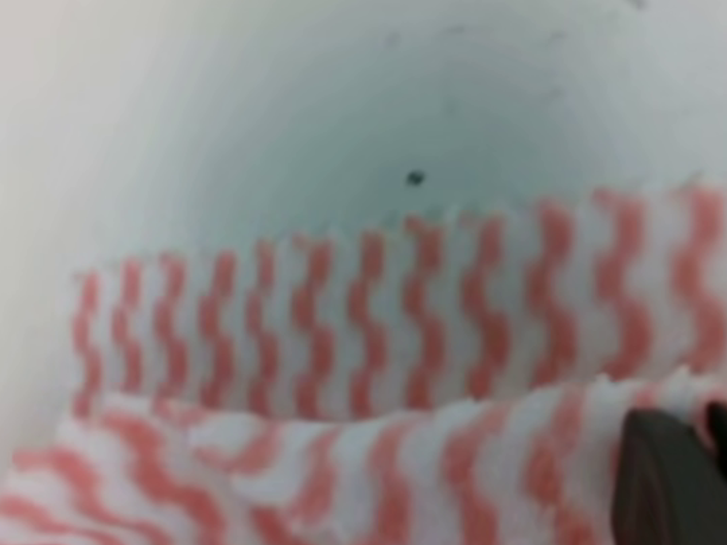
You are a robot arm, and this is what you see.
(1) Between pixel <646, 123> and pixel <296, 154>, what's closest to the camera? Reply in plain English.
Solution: It's pixel <646, 123>.
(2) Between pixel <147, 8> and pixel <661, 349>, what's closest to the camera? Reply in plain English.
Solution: It's pixel <661, 349>.
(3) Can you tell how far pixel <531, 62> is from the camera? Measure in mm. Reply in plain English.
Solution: Approximately 189 mm.
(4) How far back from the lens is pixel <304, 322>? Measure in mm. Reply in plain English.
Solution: It's about 200 mm away.
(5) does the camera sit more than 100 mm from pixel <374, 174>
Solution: Yes.
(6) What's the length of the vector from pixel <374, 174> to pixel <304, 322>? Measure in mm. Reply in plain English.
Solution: My estimate is 40 mm.
